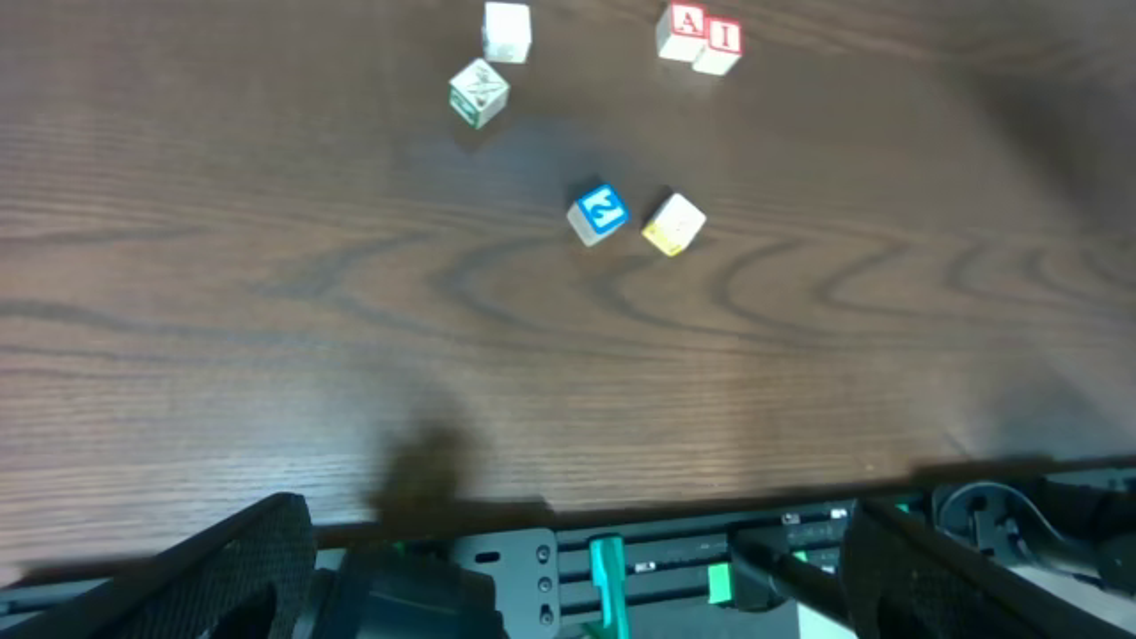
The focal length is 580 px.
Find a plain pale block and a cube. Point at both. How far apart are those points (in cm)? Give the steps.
Plain pale block: at (680, 29), depth ≈ 44.8 cm
Cube: at (597, 213), depth ≈ 40.7 cm
Gap in the image plane ≈ 16.6 cm
Depth gap = 44.8 − 40.7 = 4.1 cm
Distance = √(gap in the image plane² + depth gap²) = √(16.6² + 4.1²) = 17.1 cm
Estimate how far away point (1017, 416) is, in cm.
51.1
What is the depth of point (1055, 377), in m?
0.53
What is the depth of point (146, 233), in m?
0.36
